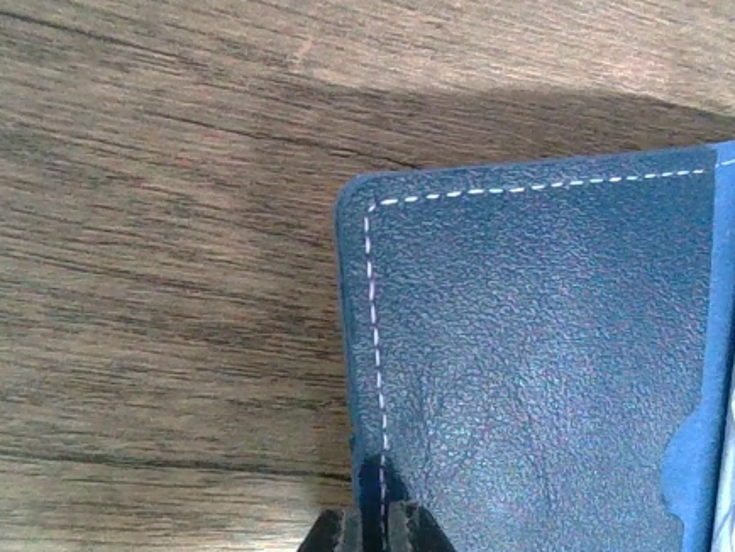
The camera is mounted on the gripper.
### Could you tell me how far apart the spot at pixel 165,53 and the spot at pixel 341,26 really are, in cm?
~2.5 cm

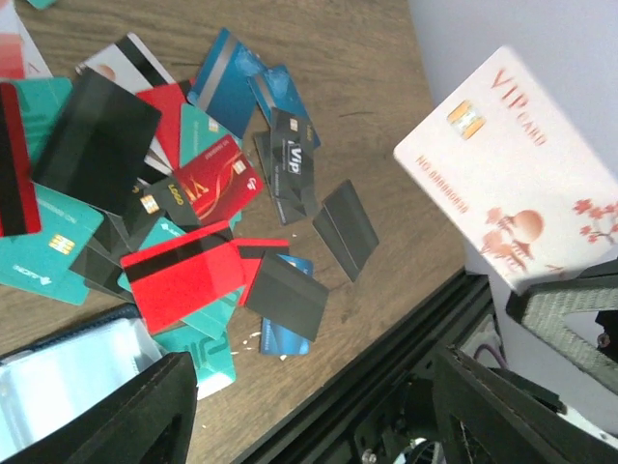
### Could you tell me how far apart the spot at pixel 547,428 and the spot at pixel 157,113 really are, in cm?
~28.3 cm

